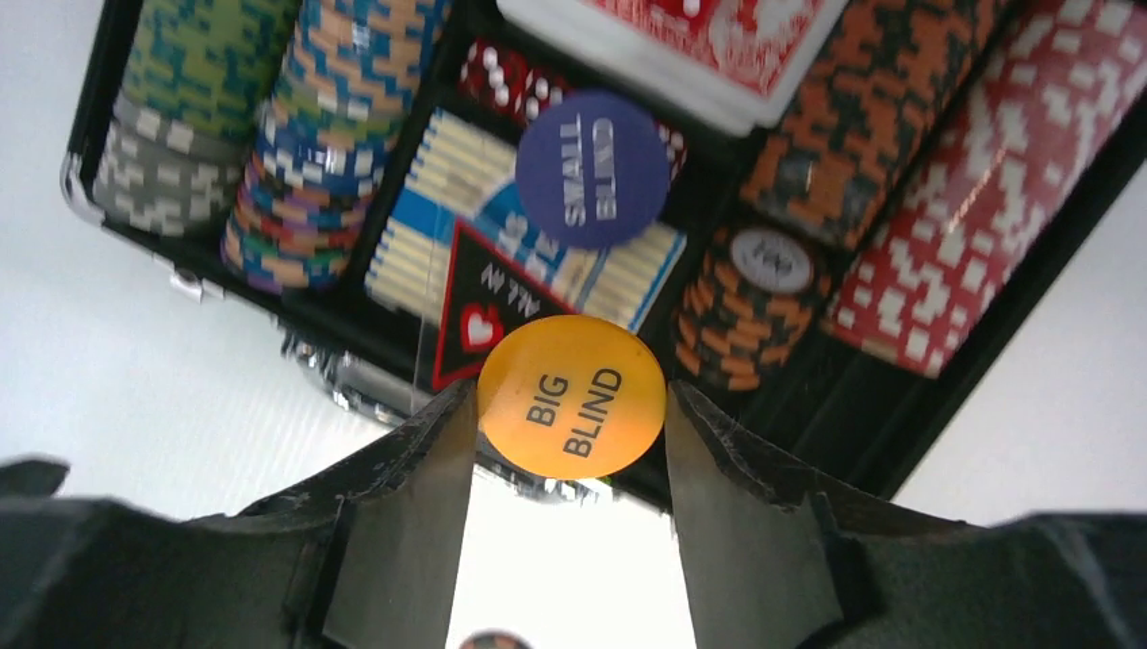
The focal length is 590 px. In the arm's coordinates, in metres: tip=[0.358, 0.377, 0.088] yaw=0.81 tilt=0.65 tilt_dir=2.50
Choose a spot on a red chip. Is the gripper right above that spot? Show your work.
Red chip: pixel (1057, 88)
Where the gripper would land: (572, 390)
Error right in the picture: about 0.126 m
Error up in the picture: about 0.077 m
Picture right, in the arm's axes = (cos(yaw), sin(yaw)) = (cos(0.81), sin(0.81)) = (0.689, 0.724)
Picture up, in the arm's axes = (-sin(yaw), cos(yaw)) = (-0.724, 0.689)
Move = error right * picture right + error up * picture up = 0.126 * (0.689, 0.724) + 0.077 * (-0.724, 0.689) = (0.031, 0.144) m
New position = tip + move = (0.358, 0.377) + (0.031, 0.144) = (0.389, 0.521) m
Length of the move = sqrt(0.031^2 + 0.144^2) = 0.147 m
Lined up (within 0.02 m)? 0.147 >= 0.02, so no
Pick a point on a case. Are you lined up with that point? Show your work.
Case: pixel (846, 409)
Where the gripper would land: (572, 390)
Error right in the picture: about 0.092 m
Error up in the picture: about -0.026 m
Picture right, in the arm's axes = (cos(yaw), sin(yaw)) = (cos(0.81), sin(0.81)) = (0.689, 0.724)
Picture up, in the arm's axes = (-sin(yaw), cos(yaw)) = (-0.724, 0.689)
Move = error right * picture right + error up * picture up = 0.092 * (0.689, 0.724) + (-0.026) * (-0.724, 0.689) = (0.082, 0.049) m
New position = tip + move = (0.358, 0.377) + (0.082, 0.049) = (0.440, 0.426) m
Length of the move = sqrt(0.082^2 + 0.049^2) = 0.096 m
Lined up (within 0.02 m)? 0.096 >= 0.02, so no
